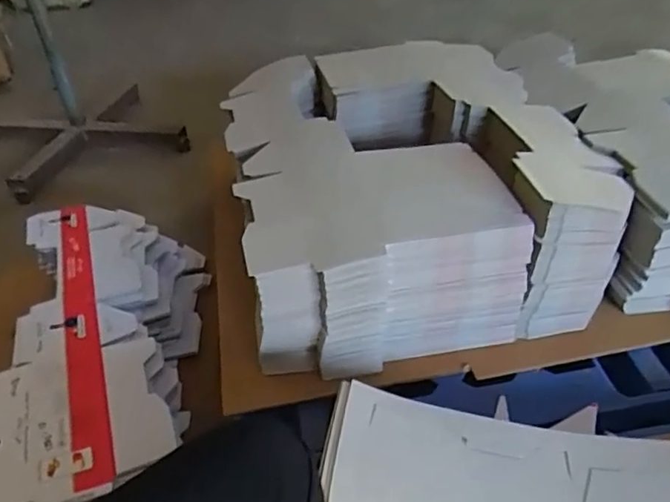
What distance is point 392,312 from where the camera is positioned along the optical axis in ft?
2.632

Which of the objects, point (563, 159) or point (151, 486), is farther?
point (563, 159)

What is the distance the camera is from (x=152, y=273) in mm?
1083

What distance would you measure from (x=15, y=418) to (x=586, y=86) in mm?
1185

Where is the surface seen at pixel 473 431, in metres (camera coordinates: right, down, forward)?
(0.158, 0.206, 0.672)

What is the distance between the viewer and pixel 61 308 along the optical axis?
3.241 feet

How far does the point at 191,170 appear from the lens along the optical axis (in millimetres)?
1606

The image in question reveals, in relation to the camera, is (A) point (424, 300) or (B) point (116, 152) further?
(B) point (116, 152)

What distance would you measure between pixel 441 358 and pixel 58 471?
53.2 centimetres

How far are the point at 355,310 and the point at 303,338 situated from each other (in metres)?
0.094

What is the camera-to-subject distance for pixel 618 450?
2.149 ft

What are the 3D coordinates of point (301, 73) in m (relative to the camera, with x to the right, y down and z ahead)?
(-0.068, -0.364, 1.235)

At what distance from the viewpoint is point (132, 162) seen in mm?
1771

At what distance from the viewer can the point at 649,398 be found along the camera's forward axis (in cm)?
79.9

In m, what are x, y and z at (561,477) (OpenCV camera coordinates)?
(0.244, 0.244, 0.632)

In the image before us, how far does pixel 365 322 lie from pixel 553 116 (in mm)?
502

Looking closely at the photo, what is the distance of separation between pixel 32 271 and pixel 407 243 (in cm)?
172.4

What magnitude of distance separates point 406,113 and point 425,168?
25.8 cm

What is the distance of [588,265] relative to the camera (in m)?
0.809

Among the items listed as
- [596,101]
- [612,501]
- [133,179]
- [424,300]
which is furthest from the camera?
[133,179]

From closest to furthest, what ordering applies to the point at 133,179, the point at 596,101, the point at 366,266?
the point at 366,266
the point at 596,101
the point at 133,179

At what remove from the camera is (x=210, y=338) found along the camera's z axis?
1.119 metres

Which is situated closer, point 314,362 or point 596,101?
point 314,362
